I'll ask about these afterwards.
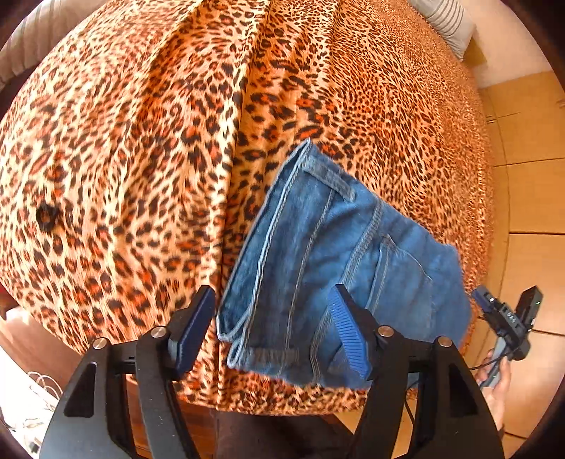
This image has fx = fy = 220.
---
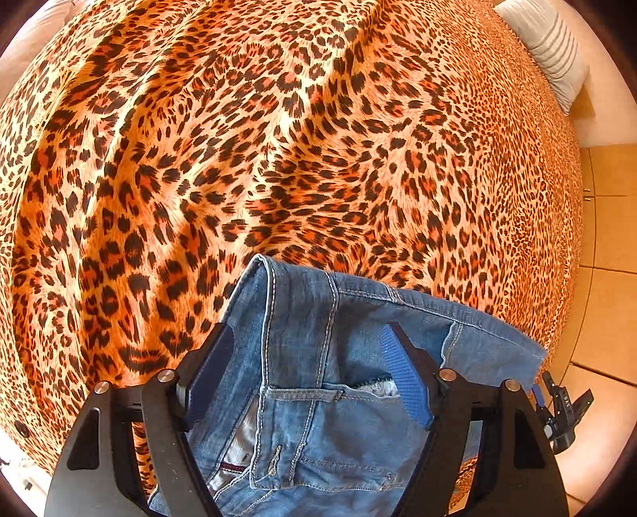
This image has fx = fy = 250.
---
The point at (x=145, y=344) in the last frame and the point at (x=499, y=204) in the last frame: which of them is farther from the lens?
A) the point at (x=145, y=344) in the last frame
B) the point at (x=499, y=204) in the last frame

B) the point at (x=499, y=204) in the last frame

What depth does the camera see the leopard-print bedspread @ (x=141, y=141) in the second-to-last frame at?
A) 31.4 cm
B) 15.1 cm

B) 15.1 cm

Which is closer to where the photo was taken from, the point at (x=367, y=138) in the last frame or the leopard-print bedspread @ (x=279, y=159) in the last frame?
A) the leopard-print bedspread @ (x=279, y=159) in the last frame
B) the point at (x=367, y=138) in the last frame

A) the leopard-print bedspread @ (x=279, y=159) in the last frame

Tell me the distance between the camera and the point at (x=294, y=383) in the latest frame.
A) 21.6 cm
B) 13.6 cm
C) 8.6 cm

B) 13.6 cm

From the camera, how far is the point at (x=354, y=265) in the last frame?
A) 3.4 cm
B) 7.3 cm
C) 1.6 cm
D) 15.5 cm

D) 15.5 cm

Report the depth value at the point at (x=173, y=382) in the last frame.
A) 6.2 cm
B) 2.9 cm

A) 6.2 cm

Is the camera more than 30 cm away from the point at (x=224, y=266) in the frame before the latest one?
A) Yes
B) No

B) No

